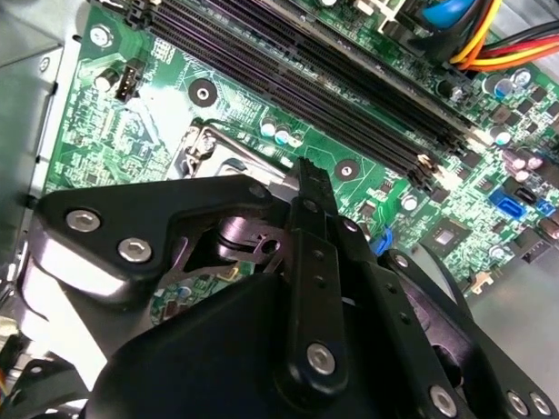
Say the depth of the surface at column 478, row 18. [mm] -> ~102 millimetres
Please report the distance between the lens and the surface at column 497, row 381. [mm] -> ~86 millimetres
What is the true 3D distance from the surface at column 478, row 18 to the surface at column 497, row 381? [mm] -> ~98 millimetres
quick check: the surface at column 439, row 194 or the surface at column 404, row 375 closer to cam? -> the surface at column 404, row 375
Do you think the surface at column 500, row 303 or the surface at column 321, row 267 is closer to the camera? -> the surface at column 321, row 267
How far does the camera sit from the surface at column 392, row 43? [mm] -> ~143 millimetres
